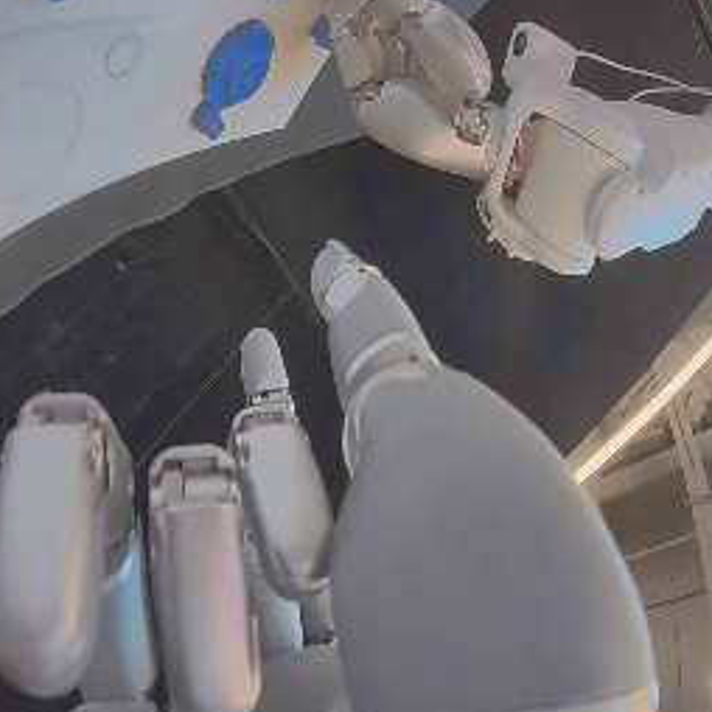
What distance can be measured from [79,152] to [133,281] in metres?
0.592

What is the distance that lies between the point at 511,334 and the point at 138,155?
110.0cm

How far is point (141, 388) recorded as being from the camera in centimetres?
71.4

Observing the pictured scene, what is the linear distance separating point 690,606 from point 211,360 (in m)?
3.111

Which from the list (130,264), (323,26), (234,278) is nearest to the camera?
(323,26)

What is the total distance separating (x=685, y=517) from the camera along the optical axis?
6.457ft

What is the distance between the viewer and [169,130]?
0.257 m

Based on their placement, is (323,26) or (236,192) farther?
(236,192)

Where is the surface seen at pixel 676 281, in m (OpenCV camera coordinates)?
(1.105, -0.244, 1.027)

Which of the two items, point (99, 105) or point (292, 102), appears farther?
point (292, 102)

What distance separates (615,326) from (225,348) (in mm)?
1201

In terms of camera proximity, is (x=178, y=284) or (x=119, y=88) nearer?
(x=119, y=88)

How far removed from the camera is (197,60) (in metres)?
0.222

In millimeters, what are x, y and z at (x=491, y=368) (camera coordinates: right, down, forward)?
(440, 27, 1175)

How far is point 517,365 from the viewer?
117.1 cm

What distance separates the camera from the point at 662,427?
2.260m

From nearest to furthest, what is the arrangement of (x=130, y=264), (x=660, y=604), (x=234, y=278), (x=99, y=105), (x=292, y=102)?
(x=99, y=105) < (x=292, y=102) < (x=130, y=264) < (x=234, y=278) < (x=660, y=604)

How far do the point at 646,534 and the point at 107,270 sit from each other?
319.2cm

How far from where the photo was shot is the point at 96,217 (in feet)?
0.842

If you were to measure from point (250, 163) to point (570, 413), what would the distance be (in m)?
1.247

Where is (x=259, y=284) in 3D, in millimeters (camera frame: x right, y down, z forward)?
(-241, -146, 930)

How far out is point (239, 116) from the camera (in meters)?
0.329

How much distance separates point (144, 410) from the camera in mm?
717
